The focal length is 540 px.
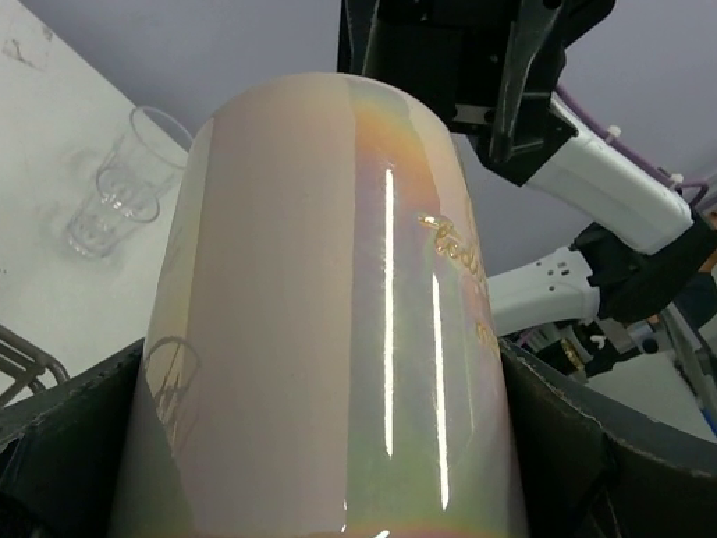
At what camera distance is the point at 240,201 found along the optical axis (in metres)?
0.113

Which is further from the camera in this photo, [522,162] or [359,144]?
[522,162]

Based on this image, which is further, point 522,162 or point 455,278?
point 522,162

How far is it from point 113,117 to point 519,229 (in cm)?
59.6

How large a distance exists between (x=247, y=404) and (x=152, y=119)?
1.797 feet

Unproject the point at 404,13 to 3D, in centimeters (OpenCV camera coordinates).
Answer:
(2.2, -12.1, 25.9)

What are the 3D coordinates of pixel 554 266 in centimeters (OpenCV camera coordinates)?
(19.6, -0.2, 54.3)

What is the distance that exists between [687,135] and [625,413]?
0.790 meters

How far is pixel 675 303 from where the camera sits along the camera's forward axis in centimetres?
85.3

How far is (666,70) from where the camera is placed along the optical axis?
696mm

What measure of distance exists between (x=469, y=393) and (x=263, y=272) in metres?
0.044

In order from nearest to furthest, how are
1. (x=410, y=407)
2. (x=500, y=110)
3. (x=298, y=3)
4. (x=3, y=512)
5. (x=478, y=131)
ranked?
(x=3, y=512) < (x=410, y=407) < (x=500, y=110) < (x=478, y=131) < (x=298, y=3)

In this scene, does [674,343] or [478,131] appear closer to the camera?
[478,131]

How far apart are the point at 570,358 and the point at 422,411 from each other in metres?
1.014

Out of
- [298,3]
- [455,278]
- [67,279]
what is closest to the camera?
[455,278]

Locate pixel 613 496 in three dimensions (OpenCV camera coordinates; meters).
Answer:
(0.035, 0.031, 0.074)

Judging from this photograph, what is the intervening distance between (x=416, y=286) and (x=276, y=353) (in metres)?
0.031

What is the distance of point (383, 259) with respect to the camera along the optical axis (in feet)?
0.349

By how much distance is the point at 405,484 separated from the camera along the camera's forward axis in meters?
0.085

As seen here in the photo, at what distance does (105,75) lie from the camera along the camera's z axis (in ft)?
2.458

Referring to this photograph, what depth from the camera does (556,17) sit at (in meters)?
0.237

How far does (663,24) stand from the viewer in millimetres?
668

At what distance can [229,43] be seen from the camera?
72.4 centimetres
